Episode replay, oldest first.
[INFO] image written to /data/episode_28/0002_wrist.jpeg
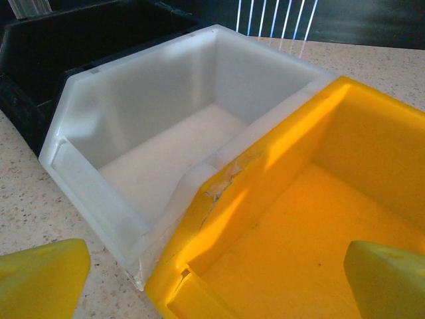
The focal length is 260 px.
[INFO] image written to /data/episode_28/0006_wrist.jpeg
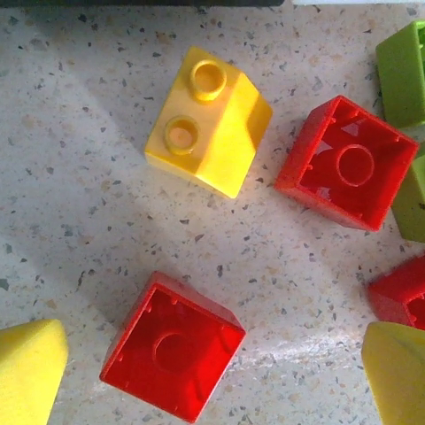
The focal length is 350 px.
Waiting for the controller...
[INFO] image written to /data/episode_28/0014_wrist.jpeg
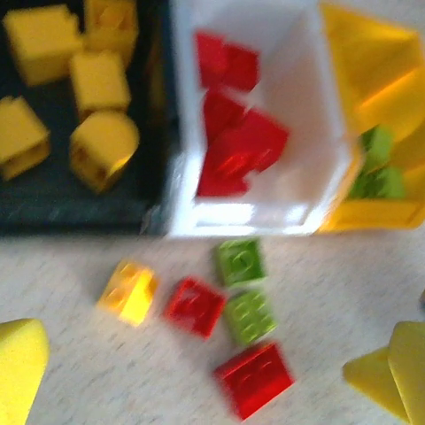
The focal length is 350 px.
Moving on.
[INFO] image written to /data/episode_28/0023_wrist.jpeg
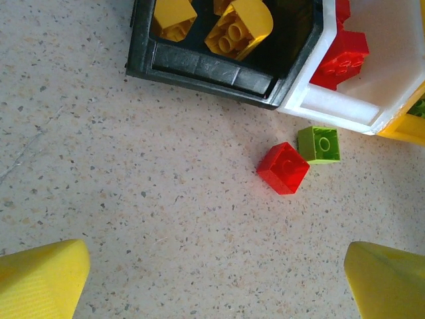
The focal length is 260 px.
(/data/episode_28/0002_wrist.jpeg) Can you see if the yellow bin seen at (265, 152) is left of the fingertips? No
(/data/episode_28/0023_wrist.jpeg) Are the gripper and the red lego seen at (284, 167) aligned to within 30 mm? No
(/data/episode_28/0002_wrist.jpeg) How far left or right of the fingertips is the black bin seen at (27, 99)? The left/right gap between the gripper fingers and the black bin seen at (27, 99) measures 150 mm to the left.
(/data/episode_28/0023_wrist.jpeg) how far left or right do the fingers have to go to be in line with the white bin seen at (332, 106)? The sideways correction needed to align the end effector with the white bin seen at (332, 106) is 100 mm to the right.
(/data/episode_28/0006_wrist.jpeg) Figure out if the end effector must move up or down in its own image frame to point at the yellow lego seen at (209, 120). To point straight at the yellow lego seen at (209, 120), the robot's hand shifts in its camera picture up.
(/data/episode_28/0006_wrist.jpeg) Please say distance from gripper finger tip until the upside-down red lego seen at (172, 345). Measured from the fingertips, the upside-down red lego seen at (172, 345) is 22 mm away.
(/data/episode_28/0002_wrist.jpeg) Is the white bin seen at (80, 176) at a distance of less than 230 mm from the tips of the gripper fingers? Yes
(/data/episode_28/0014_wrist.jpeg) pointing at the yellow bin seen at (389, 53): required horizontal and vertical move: The alignment correction needed for the yellow bin seen at (389, 53) in the tool frame is 165 mm to the right and 59 mm up.
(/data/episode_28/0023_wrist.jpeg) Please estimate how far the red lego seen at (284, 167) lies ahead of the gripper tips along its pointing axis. Projected onto the approach axis, the distance from the fingertips to the red lego seen at (284, 167) comes to 120 mm.
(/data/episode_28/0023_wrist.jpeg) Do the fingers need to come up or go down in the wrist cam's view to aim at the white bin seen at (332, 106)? To line up on the white bin seen at (332, 106), the camera view shows the gripper should go up.
